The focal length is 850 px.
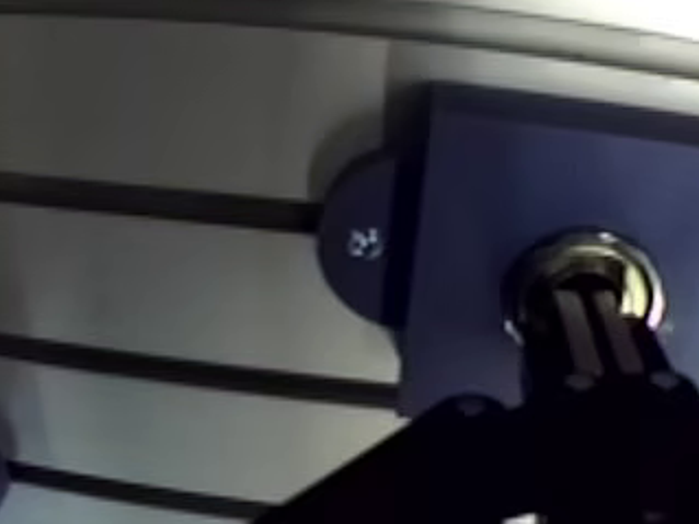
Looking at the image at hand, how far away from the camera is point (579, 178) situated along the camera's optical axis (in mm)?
167

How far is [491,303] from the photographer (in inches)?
7.11

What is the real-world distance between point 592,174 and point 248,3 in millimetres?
86

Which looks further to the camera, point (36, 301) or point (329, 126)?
point (36, 301)

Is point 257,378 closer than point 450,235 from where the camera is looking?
No

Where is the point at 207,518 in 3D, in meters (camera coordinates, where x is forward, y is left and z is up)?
(0.254, 0.046, -0.080)

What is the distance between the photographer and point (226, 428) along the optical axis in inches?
9.27

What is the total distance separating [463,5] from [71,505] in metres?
0.197

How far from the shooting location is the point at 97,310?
221 millimetres

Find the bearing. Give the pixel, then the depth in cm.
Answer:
[583,255], 17.1 cm

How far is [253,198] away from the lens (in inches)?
8.14

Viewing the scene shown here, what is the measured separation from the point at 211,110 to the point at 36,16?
0.049 metres

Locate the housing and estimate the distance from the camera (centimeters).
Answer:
[562,174], 16.7 centimeters

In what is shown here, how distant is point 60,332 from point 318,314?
7.5 cm

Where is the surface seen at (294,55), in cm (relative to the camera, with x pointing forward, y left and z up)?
(18.5, 1.3, 4.6)

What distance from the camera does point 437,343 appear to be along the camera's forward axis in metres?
0.186

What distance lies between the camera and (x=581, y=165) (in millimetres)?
166

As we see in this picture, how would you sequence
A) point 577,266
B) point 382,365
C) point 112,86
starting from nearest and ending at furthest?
point 577,266 < point 112,86 < point 382,365

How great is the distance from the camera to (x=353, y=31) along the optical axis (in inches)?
7.19
